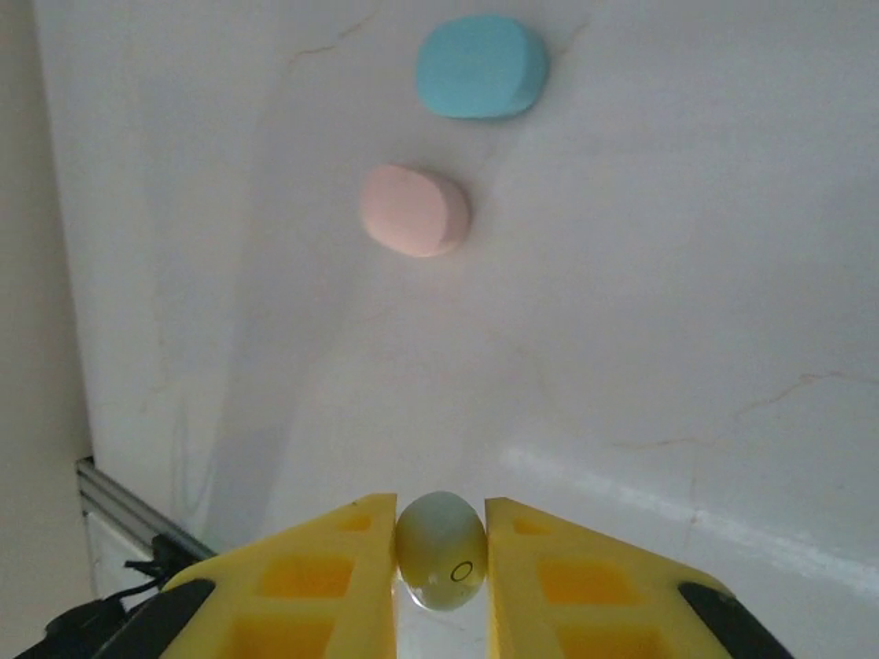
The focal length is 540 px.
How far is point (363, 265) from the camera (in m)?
0.322
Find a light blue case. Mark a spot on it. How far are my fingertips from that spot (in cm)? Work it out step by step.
Where the fingertips would meet: pixel (444, 523), depth ≈ 9.4 cm
Light blue case: pixel (484, 65), depth ≈ 22.5 cm
Ahead = object depth - fingertip depth = 22.5 - 9.4 = 13.1 cm
Right of the fingertips ≈ 1.9 cm
Down from the fingertips ≈ -14.4 cm
Total distance = √(ahead² + right² + down²) = √(13.1² + 1.9² + (-14.4)²) = 19.6 cm
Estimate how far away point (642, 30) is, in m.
0.209
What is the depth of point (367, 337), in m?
0.330
